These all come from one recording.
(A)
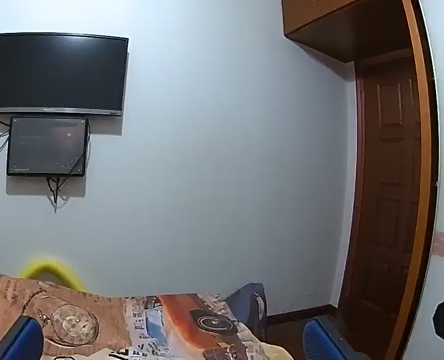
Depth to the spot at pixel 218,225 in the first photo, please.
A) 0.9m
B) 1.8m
B
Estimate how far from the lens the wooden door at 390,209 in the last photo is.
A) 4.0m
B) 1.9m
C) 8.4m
B
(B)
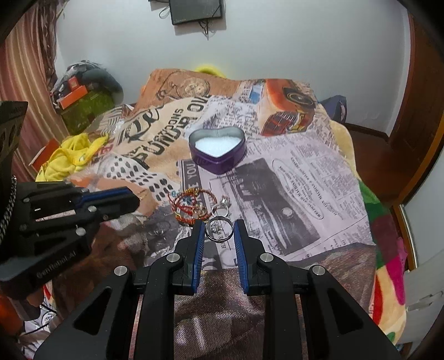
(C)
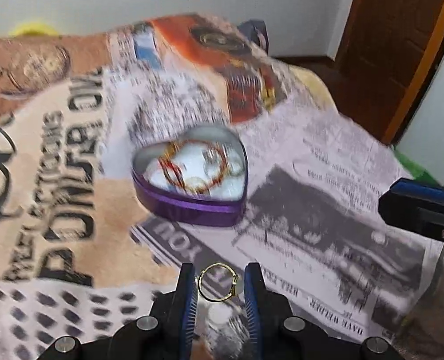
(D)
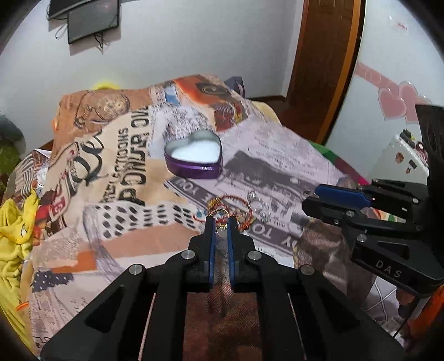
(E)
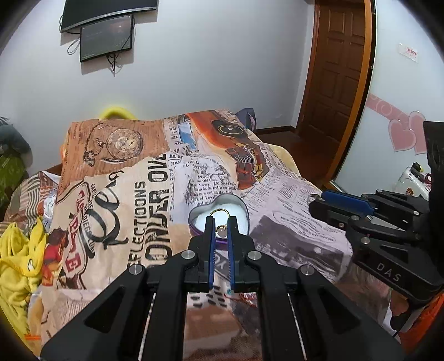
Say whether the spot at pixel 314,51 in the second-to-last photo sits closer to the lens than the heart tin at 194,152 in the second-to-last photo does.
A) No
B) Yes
A
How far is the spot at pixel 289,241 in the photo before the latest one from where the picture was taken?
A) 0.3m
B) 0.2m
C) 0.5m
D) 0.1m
B
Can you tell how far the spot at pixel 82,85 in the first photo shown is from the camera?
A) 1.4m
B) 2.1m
A
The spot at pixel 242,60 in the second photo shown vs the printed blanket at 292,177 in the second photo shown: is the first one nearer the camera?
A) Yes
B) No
B
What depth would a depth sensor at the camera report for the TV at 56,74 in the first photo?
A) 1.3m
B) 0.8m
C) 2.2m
A
